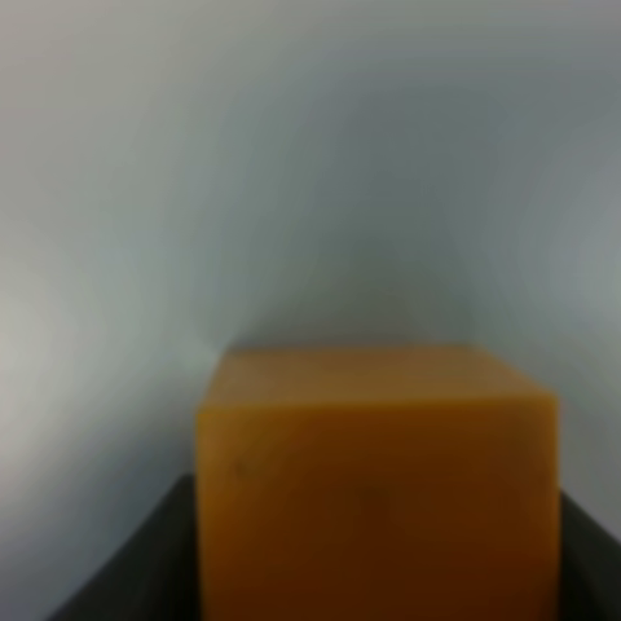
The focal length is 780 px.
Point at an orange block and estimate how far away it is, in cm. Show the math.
Position in the image: (374, 467)
Edge pixels: (197, 483), (558, 483)
Apparent span = 558 - 197 = 361 px
Real span: about 4.4 cm
Distance = focal length * real span / apparent span = 780 * 4.4 / 361 = 9.5 cm
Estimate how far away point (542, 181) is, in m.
0.13
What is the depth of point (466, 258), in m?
0.13
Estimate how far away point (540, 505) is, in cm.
9.6
